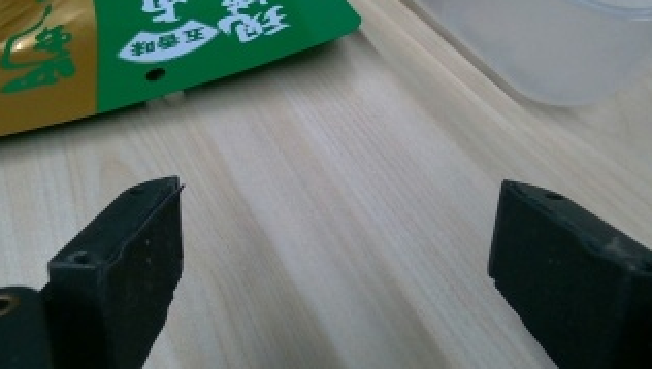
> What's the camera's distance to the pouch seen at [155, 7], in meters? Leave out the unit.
0.188
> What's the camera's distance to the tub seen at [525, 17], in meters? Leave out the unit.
0.142
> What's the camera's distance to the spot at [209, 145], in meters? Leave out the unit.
0.163
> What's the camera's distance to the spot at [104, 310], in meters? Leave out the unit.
0.062
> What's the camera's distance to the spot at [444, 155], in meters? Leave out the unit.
0.162
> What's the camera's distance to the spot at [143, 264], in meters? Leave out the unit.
0.073
